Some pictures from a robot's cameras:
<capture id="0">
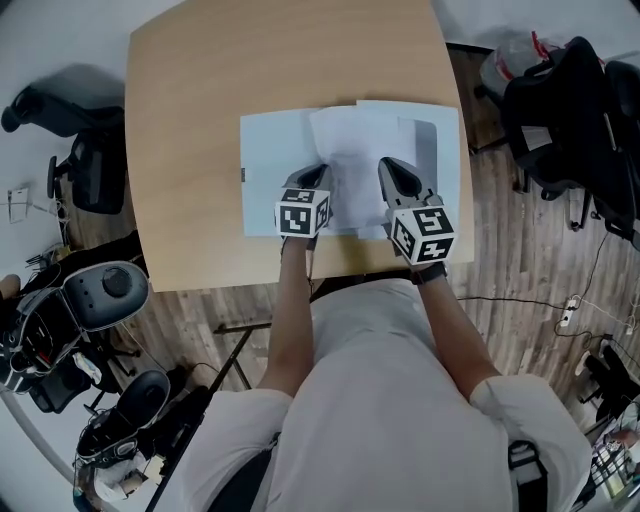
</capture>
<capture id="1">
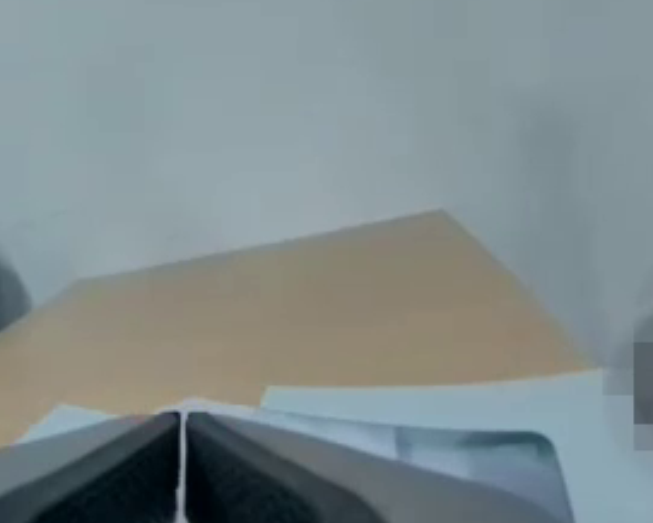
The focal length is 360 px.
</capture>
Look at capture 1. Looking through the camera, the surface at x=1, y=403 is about thirty-six centimetres away.
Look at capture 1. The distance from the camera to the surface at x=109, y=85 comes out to seventy centimetres.
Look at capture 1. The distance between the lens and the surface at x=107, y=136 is seventy-four centimetres.
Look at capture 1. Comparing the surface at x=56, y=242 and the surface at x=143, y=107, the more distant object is the surface at x=56, y=242.
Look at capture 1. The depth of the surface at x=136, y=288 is seventy-three centimetres.
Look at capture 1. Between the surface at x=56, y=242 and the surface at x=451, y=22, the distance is one hundred fourteen centimetres.
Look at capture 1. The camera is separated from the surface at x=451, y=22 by sixty-seven centimetres.
